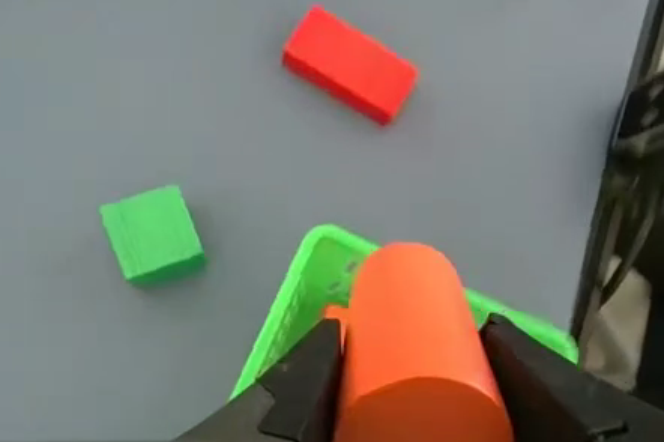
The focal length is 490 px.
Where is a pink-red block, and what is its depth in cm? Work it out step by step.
Position in the image: (335, 56)
Endpoints: (293, 31), (405, 98)
Size in the image = sqrt((405 - 293)**2 + (98 - 31)**2) = 131 px
True size ~ 6.5 cm
Depth = focal length * true size / size in the image = 490 * 6.5 / 131 = 24.3 cm
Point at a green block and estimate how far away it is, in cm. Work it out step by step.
Position in the image: (147, 224)
Endpoints: (115, 250), (191, 222)
Size in the image = sqrt((191 - 115)**2 + (250 - 222)**2) = 81 px
True size ~ 3.1 cm
Depth = focal length * true size / size in the image = 490 * 3.1 / 81 = 18.8 cm
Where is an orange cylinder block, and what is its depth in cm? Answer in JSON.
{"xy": [422, 435], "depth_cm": 8.2}
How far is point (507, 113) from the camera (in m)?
0.286
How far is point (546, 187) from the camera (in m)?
0.284
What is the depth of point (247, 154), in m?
0.242
